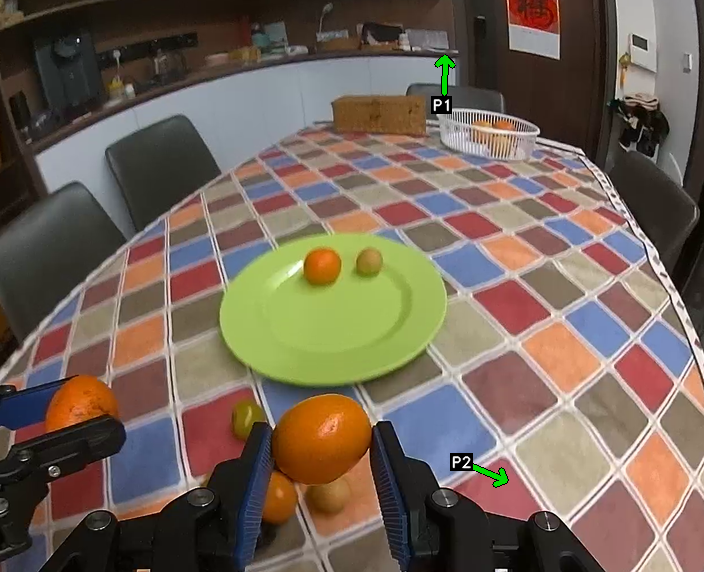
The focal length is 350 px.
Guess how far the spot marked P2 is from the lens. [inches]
around 8.0 in
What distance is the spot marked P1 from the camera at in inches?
around 61.8 in
